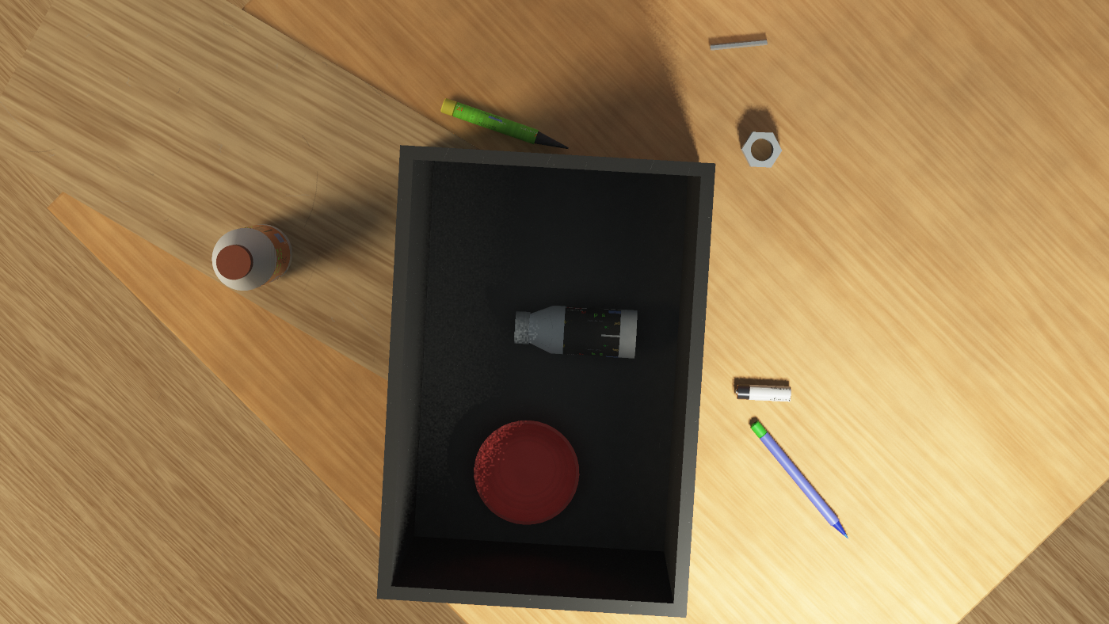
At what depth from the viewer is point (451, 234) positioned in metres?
1.837

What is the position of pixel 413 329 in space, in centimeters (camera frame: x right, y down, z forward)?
(-12.3, 1.6, 172.1)

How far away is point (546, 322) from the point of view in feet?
5.910

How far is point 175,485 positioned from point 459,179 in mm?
886

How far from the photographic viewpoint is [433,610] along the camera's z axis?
254.8cm

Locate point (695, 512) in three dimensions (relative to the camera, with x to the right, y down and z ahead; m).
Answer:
(0.133, 0.190, 1.860)

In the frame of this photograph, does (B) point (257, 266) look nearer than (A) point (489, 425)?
Yes

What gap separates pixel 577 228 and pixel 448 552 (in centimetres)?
32.3

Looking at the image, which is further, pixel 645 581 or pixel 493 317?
pixel 493 317

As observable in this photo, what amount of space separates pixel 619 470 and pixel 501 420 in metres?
0.120

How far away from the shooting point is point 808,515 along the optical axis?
1.858 meters

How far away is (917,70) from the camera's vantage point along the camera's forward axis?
1823mm

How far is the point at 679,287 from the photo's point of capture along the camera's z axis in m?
1.837

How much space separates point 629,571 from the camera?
69.26 inches

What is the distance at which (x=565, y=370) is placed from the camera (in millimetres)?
1846

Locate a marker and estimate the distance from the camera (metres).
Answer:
[497,123], 1.820 metres

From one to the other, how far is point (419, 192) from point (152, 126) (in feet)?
1.000
